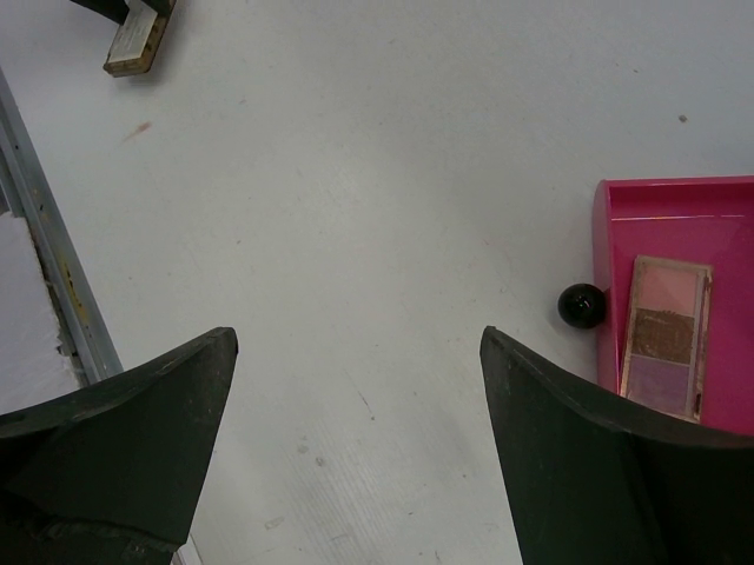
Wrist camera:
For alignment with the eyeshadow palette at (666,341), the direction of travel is right.
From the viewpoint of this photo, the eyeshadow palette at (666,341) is 0.291 metres away.
